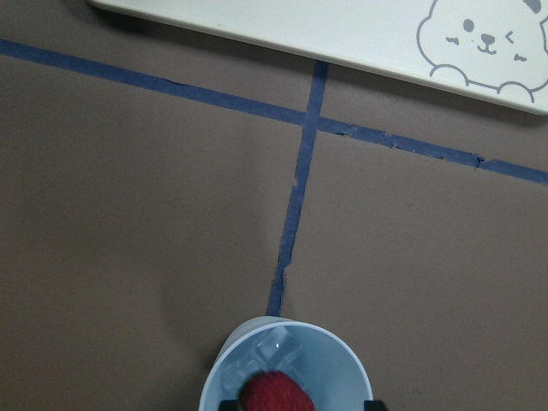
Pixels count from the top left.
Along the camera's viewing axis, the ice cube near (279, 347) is 25 centimeters out.
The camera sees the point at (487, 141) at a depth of 29 centimeters.
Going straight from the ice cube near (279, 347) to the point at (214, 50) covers 20 centimeters.
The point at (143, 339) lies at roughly 25 centimeters from the camera.
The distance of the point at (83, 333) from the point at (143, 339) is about 4 centimeters.
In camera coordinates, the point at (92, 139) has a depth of 25 centimeters.
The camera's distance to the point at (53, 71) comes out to 26 centimeters.
